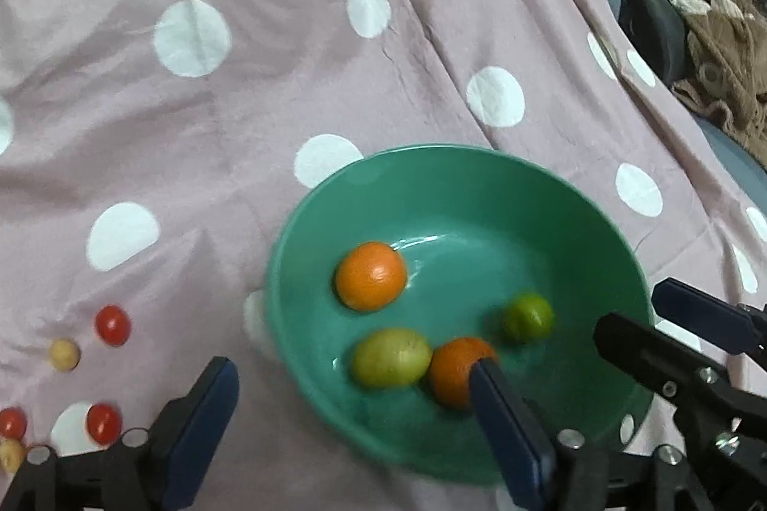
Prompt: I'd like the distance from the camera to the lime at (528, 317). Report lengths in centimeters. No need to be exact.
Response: Approx. 20cm

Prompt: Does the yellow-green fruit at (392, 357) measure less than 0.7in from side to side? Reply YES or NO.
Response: NO

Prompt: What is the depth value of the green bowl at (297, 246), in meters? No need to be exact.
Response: Approx. 0.20m

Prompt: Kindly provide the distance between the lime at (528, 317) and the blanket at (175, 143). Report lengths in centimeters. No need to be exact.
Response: Approx. 30cm

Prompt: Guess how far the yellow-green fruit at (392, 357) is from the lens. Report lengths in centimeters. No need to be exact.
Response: Approx. 19cm

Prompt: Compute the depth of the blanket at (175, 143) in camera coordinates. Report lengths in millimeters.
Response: Approx. 284mm

